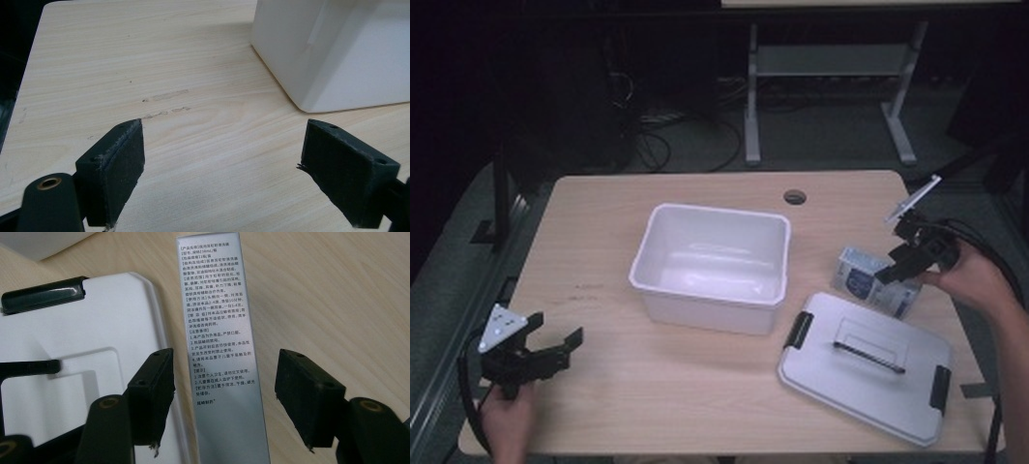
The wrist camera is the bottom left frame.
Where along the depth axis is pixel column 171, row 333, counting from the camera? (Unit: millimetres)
About 196 mm
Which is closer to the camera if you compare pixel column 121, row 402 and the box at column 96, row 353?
Pixel column 121, row 402
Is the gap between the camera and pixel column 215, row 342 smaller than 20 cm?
Yes
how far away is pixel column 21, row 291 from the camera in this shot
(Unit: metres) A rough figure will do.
About 0.17 m
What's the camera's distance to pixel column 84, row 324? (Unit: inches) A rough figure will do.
About 7 in
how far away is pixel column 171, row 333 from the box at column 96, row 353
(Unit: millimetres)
About 65 mm
